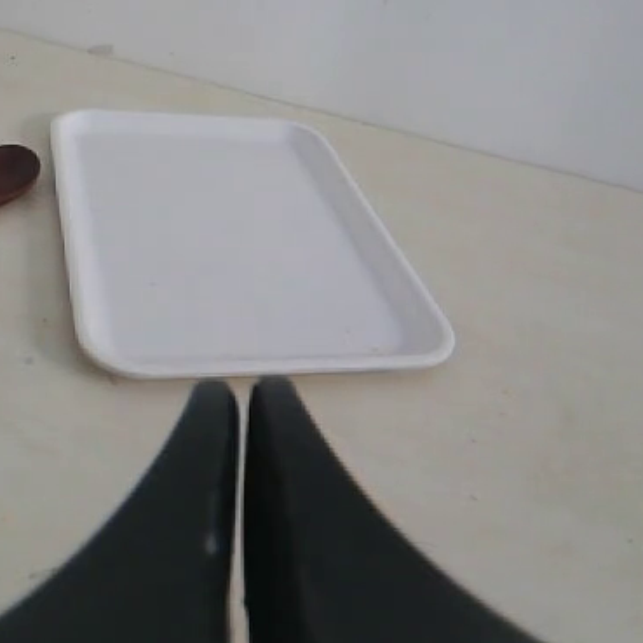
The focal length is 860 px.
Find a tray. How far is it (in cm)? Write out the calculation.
Pixel: (229, 251)
Edge pixels: (65, 246), (389, 234)
Span in pixels = √((389 - 65)² + (246 - 234)²) = 324 px
Real span ≈ 20.0 cm
Depth = focal length · real span / span in pixels = 860 · 20.0 / 324 = 53.1 cm
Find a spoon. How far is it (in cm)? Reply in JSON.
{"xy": [0, 176], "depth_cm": 50.0}
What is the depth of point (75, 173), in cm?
53.7
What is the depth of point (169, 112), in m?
0.640
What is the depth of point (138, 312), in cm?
43.3
